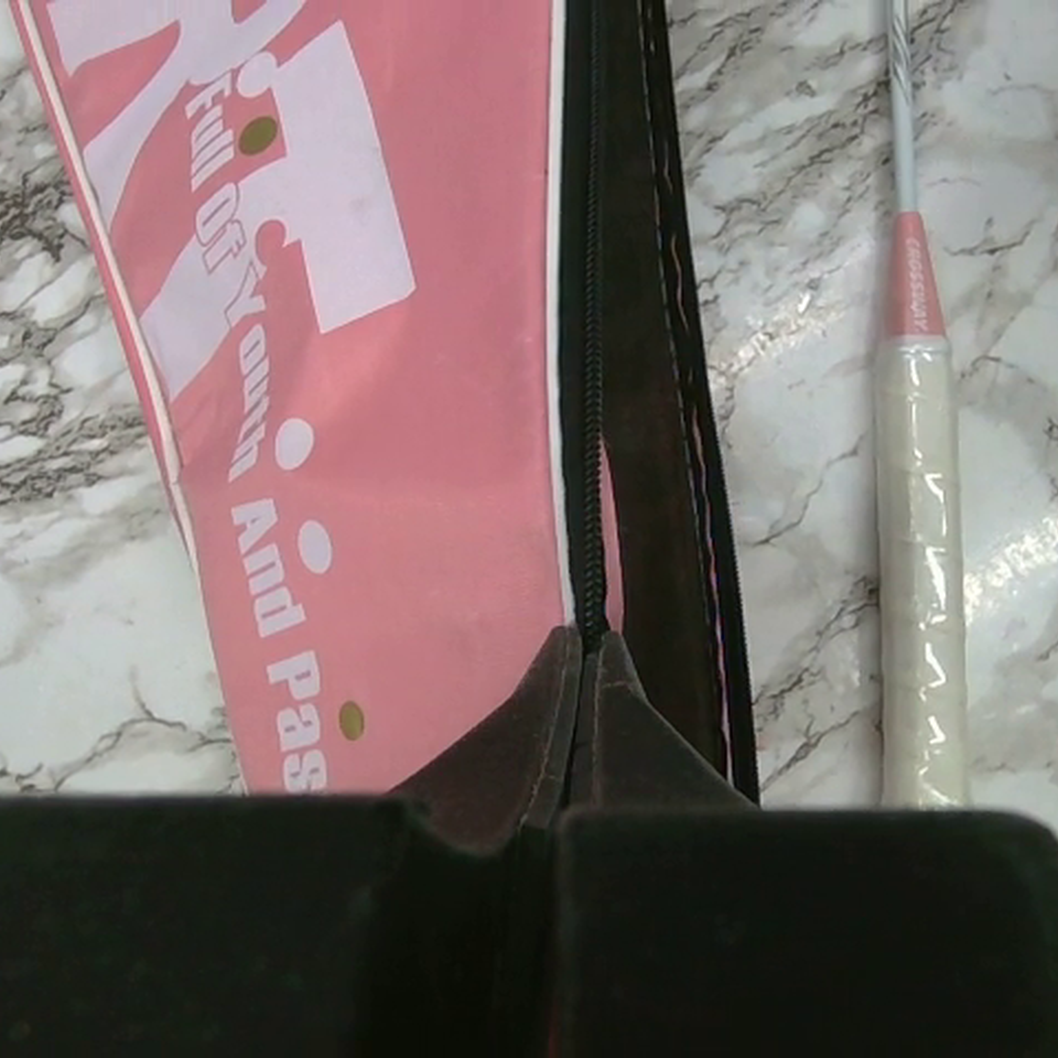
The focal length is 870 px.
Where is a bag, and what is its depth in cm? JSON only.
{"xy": [386, 230], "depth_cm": 25.7}
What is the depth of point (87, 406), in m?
0.297
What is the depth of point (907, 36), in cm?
30.3
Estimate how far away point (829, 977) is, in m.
0.030
